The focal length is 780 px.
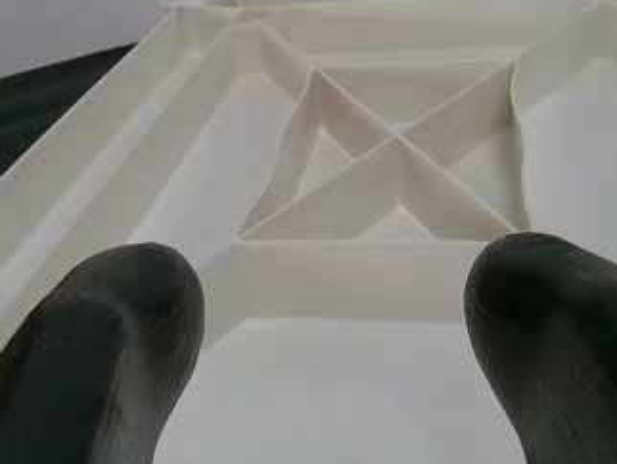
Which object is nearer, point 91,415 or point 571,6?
point 91,415

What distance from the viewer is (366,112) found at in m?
0.33

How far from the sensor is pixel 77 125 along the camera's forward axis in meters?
0.32

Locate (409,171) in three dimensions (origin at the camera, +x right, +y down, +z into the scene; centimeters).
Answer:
(3.6, -2.2, 28.7)

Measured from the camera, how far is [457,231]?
0.27 metres

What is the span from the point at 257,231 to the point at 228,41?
188 millimetres

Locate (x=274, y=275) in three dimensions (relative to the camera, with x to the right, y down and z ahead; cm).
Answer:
(-1.1, 1.3, 23.9)

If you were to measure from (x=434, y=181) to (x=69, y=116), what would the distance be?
0.15 meters

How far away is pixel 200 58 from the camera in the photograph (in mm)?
401

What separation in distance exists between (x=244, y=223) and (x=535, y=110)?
149mm

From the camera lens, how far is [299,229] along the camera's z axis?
0.27 meters

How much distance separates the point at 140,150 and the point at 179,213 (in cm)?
3.7

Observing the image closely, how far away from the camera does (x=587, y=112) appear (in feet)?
1.09

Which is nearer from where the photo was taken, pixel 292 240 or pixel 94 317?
pixel 94 317

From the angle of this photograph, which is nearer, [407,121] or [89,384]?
[89,384]

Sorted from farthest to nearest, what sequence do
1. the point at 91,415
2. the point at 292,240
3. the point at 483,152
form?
the point at 483,152
the point at 292,240
the point at 91,415

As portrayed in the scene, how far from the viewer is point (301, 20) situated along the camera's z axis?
0.41 metres

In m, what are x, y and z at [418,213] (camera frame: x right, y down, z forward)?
(0.039, -0.006, 0.282)

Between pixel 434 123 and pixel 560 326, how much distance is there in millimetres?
238

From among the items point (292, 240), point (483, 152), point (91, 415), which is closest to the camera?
point (91, 415)

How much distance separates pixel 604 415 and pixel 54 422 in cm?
4.7

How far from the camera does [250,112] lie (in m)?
0.38

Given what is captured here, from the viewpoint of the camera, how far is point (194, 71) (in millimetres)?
385
